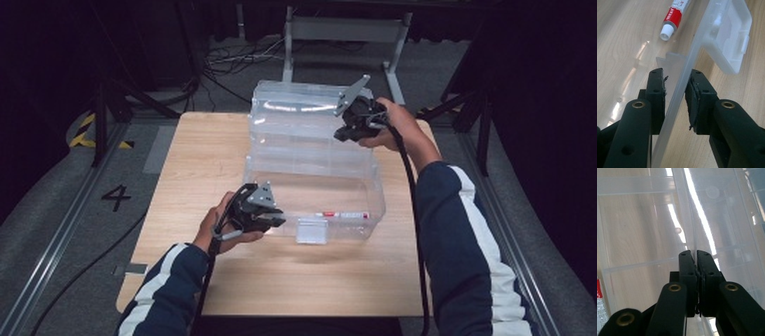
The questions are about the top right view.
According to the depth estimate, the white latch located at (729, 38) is 139 millimeters from the camera.
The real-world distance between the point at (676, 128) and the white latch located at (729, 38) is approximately 104 millimeters.
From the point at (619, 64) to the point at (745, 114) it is 169 millimeters.
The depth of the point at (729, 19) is 136 millimeters.
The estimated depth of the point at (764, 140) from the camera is 57 millimeters.
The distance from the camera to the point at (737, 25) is 150 millimeters.
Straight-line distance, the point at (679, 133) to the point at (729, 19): 121 millimeters.
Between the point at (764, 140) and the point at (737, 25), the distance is 122 millimeters.
